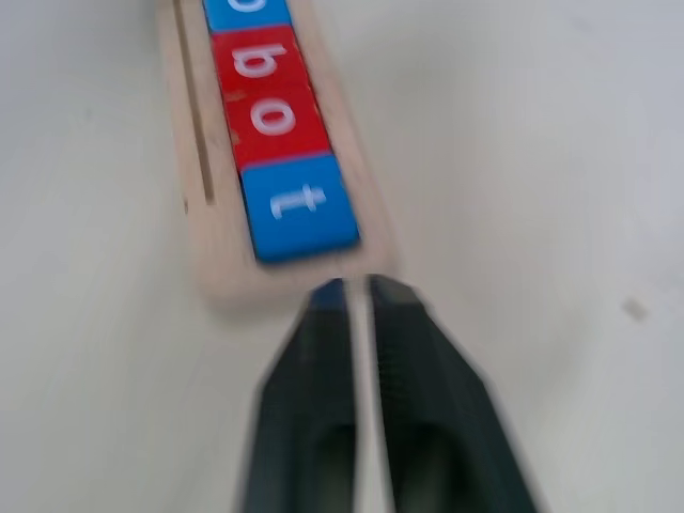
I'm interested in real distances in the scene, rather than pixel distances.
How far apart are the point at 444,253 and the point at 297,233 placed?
1.85 inches

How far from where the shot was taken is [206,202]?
0.129 metres

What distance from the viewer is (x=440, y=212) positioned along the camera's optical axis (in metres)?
0.139

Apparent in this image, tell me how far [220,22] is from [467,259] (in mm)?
124

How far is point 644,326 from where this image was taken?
0.130 m

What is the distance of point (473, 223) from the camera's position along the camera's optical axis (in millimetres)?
139

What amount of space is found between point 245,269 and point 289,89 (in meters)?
0.067

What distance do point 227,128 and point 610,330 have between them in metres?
0.137

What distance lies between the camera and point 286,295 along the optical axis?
0.397 ft

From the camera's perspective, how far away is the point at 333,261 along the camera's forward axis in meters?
0.123

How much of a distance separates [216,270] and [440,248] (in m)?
0.069

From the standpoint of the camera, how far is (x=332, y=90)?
0.150m

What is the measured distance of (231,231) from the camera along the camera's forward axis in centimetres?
12.5

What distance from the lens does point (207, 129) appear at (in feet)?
0.457

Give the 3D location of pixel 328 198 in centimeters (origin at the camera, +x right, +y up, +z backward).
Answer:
(-0.2, 1.8, -12.8)

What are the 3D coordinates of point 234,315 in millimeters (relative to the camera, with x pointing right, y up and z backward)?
(-29, -17, -122)

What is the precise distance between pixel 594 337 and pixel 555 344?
0.013 metres

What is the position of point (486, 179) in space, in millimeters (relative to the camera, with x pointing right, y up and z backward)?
(52, 27, -147)
